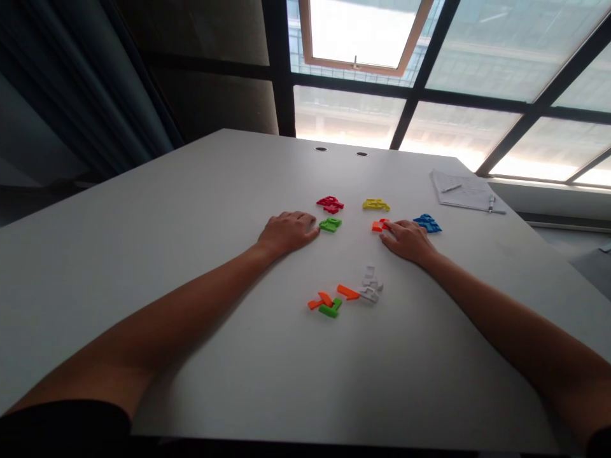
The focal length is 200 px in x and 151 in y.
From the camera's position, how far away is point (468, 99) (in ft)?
3.601

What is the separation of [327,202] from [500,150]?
5.859 feet

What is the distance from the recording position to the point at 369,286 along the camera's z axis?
34.5 centimetres

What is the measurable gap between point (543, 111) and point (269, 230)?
202.4 cm

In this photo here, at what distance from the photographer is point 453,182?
68.5 cm

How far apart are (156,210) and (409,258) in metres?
1.184

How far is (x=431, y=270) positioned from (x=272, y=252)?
1.007 ft

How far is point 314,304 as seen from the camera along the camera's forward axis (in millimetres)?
328

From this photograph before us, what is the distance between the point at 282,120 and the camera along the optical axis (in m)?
1.470

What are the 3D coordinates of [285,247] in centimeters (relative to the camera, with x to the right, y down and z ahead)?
(-3.7, 5.0, 40.7)

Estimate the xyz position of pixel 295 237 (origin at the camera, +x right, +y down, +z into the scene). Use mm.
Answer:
(-17, 23, 422)

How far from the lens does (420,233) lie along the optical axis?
0.391 m

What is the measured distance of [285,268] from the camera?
38.4 cm

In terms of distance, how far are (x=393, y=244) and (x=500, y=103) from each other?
1.721 m

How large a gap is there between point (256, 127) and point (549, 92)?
1932 millimetres

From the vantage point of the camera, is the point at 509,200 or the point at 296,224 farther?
the point at 509,200

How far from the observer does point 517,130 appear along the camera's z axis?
1201 mm

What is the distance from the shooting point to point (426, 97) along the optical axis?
3.679 feet

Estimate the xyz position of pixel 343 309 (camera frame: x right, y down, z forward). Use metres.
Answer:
(0.065, 0.181, 0.330)
